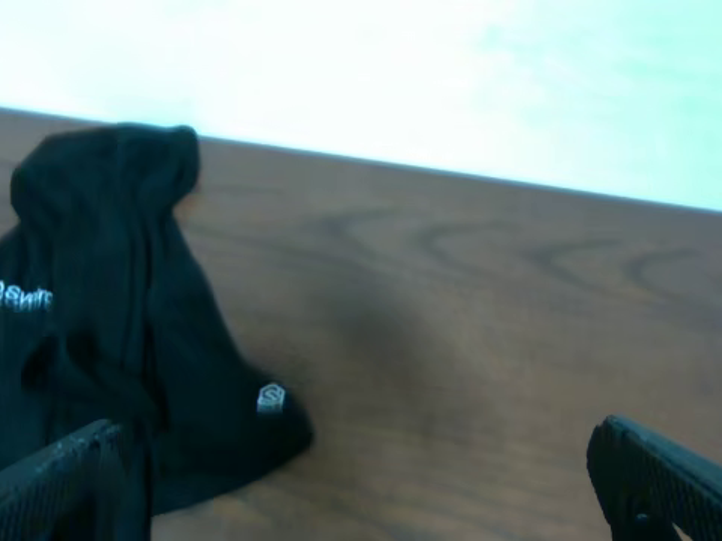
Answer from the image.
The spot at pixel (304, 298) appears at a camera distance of 405 millimetres.
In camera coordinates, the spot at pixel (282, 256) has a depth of 428 millimetres.
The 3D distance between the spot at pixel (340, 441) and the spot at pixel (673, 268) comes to 368 millimetres.
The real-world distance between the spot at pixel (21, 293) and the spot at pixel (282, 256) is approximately 197 millimetres.
